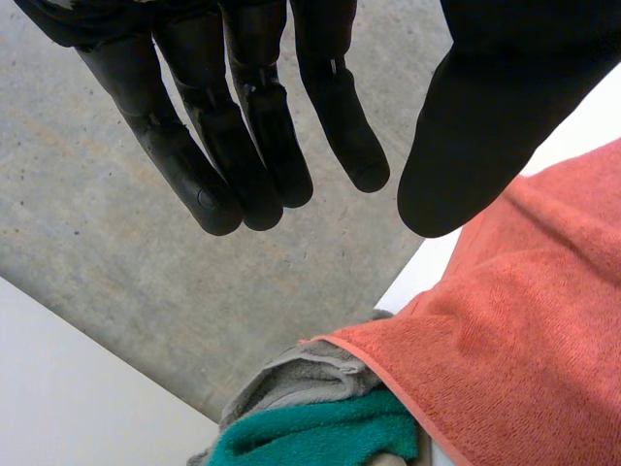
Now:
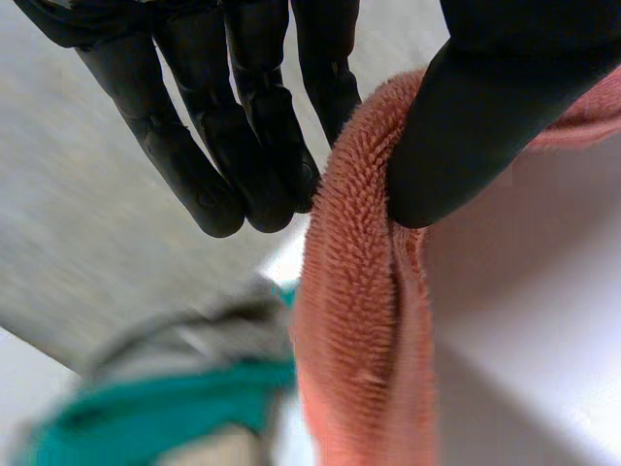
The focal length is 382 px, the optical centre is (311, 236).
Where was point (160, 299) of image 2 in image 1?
[264, 335]
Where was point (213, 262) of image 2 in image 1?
[309, 294]
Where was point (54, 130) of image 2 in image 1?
[163, 193]
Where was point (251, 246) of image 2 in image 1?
[343, 274]
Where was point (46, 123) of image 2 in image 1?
[156, 189]
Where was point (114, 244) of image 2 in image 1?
[219, 287]
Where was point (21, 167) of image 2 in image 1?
[140, 229]
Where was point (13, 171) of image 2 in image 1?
[134, 233]
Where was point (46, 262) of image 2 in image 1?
[164, 310]
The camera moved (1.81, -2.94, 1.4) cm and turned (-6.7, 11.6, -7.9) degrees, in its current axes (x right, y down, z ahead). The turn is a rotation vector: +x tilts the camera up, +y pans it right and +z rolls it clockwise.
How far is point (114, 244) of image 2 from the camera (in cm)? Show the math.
In image 1: (219, 287)
Lens distortion: small
Without the rotation = (219, 287) rotated by (6.7, -11.6, 7.9) degrees = (129, 225)
Disparity in y = 225 - 244 = -19 px
Pixels from centre = 225 - 236 = -11 px
Depth = (focal length * move down - pixels from centre * move ahead) / disparity = (382 * (-2.94) - (-11) * 1.4) / (-19) = (-1123.08 - (-15.4)) / (-19) = -1107.68 / (-19) = 58.3 cm
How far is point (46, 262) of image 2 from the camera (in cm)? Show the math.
In image 1: (164, 310)
Lens distortion: small
Without the rotation = (164, 310) rotated by (6.7, -11.6, 7.9) degrees = (62, 242)
Disparity in y = 242 - 262 = -20 px
Pixels from centre = 242 - 236 = 6 px
Depth = (focal length * move down - pixels from centre * move ahead) / disparity = (382 * (-2.94) - 6 * 1.4) / (-20) = (-1123.08 - 8.4) / (-20) = -1131.48 / (-20) = 56.6 cm
